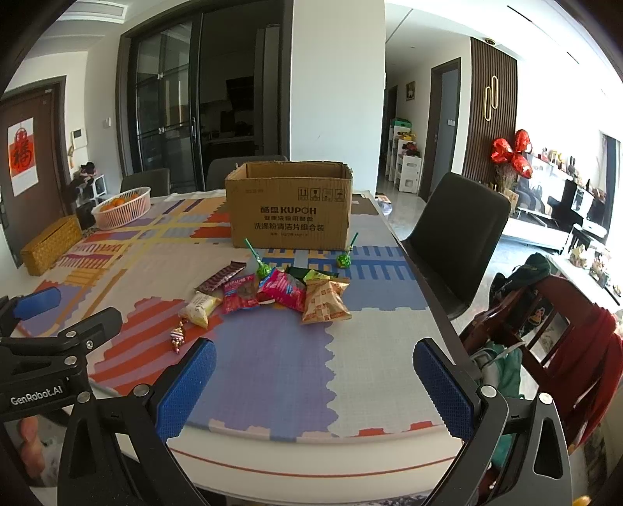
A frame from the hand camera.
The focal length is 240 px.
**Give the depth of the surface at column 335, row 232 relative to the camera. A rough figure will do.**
0.45 m

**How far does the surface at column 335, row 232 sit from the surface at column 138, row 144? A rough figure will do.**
2.14 m

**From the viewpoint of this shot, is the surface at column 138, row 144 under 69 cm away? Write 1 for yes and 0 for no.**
0

